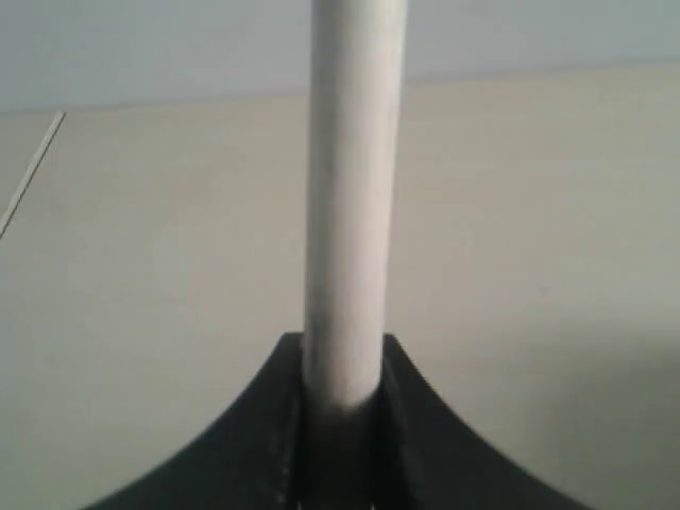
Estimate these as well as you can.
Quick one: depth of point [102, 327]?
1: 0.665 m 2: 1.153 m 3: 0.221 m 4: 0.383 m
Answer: 4: 0.383 m
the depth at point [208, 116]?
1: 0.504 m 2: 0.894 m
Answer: 1: 0.504 m
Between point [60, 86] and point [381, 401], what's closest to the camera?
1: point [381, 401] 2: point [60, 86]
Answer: 1: point [381, 401]
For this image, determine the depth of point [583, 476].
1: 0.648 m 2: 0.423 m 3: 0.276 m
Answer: 3: 0.276 m
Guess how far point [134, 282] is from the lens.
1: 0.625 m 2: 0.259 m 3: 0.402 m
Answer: 3: 0.402 m
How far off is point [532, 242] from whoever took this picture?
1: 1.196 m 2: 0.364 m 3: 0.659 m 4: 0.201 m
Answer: 2: 0.364 m
